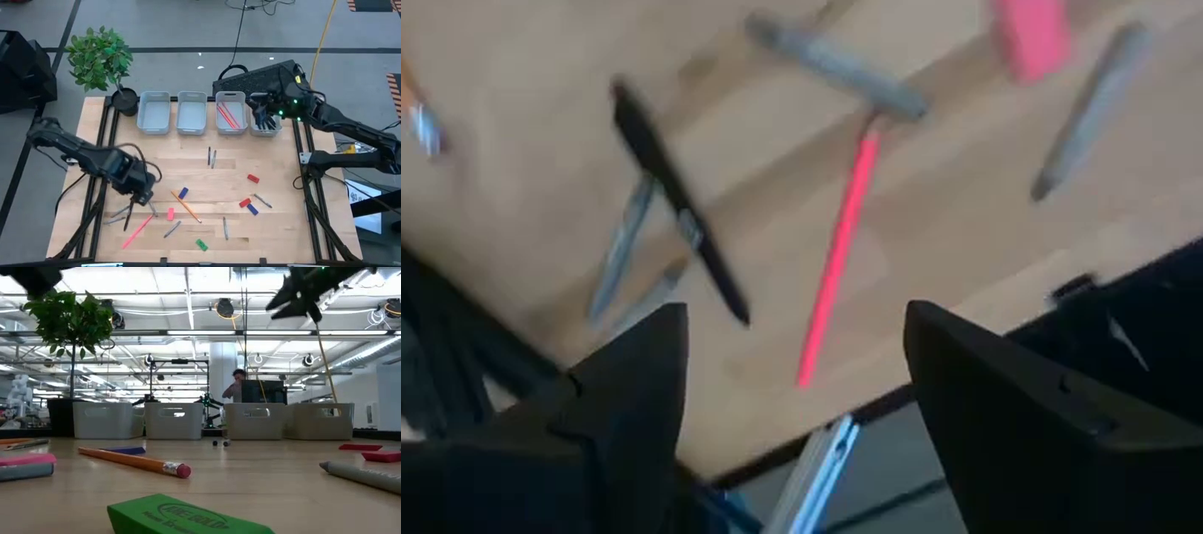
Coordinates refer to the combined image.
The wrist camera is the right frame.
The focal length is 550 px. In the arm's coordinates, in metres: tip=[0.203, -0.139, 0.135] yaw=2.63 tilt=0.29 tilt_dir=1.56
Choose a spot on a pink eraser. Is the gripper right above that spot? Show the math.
Pink eraser: pixel (1029, 12)
Spot straight below the gripper: (725, 86)
Gap right in the picture: about 0.126 m
Gap up in the picture: about 0.025 m
Picture right, in the arm's axes = (cos(yaw), sin(yaw)) = (cos(2.63), sin(2.63)) = (-0.872, 0.490)
Picture up, in the arm's axes = (-sin(yaw), cos(yaw)) = (-0.490, -0.872)
Move = gap right * picture right + gap up * picture up = 0.126 * (-0.872, 0.490) + 0.025 * (-0.490, -0.872) = (-0.122, 0.040) m
Target = tip + move = (0.203, -0.139) + (-0.122, 0.040) = (0.081, -0.099) m
Length of the move = sqrt((-0.122)^2 + 0.040^2) = 0.128 m
Lined up (within 0.02 m)? 0.128 >= 0.02, so no
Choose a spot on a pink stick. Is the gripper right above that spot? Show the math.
Pink stick: pixel (839, 246)
Spot straight below the gripper: (725, 86)
Gap right in the picture: about 0.055 m
Gap up in the picture: about -0.086 m
Picture right, in the arm's axes = (cos(yaw), sin(yaw)) = (cos(2.63), sin(2.63)) = (-0.872, 0.490)
Picture up, in the arm's axes = (-sin(yaw), cos(yaw)) = (-0.490, -0.872)
Move = gap right * picture right + gap up * picture up = 0.055 * (-0.872, 0.490) + (-0.086) * (-0.490, -0.872) = (-0.006, 0.102) m
Target = tip + move = (0.203, -0.139) + (-0.006, 0.102) = (0.197, -0.037) m
Length of the move = sqrt((-0.006)^2 + 0.102^2) = 0.102 m
Lined up (within 0.02 m)? 0.102 >= 0.02, so no
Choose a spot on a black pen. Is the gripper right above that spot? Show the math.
Black pen: pixel (679, 216)
Spot straight below the gripper: (725, 86)
Gap right in the picture: about -0.023 m
Gap up in the picture: about -0.061 m
Picture right, in the arm's axes = (cos(yaw), sin(yaw)) = (cos(2.63), sin(2.63)) = (-0.872, 0.490)
Picture up, in the arm's axes = (-sin(yaw), cos(yaw)) = (-0.490, -0.872)
Move = gap right * picture right + gap up * picture up = -0.023 * (-0.872, 0.490) + (-0.061) * (-0.490, -0.872) = (0.050, 0.042) m
Target = tip + move = (0.203, -0.139) + (0.050, 0.042) = (0.253, -0.097) m
Length of the move = sqrt(0.050^2 + 0.042^2) = 0.065 m
Lined up (within 0.02 m)? 0.065 >= 0.02, so no
